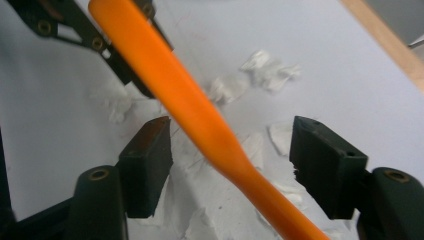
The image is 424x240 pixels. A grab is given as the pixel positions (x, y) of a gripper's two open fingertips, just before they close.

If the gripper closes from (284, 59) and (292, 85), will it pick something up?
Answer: Yes

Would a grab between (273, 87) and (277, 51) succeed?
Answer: No

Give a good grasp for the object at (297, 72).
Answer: [[287, 61], [288, 83]]

